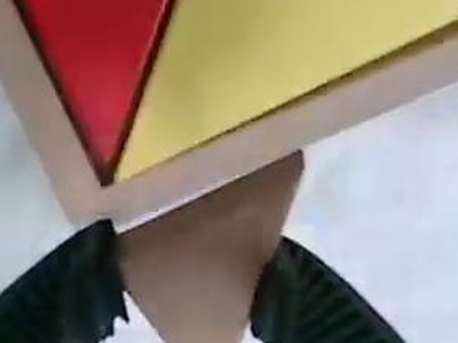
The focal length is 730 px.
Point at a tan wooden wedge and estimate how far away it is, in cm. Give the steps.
Location: (209, 319)
Opposite edges: (129, 231), (258, 279)
Size in the image = √((258 − 129)² + (279 − 231)²) = 138 px
Physical size ≈ 2.5 cm
Depth = focal length × physical size / size in the image = 730 × 2.5 / 138 = 13.2 cm
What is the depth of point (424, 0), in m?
0.159
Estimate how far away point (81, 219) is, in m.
0.168
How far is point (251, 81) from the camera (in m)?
0.161
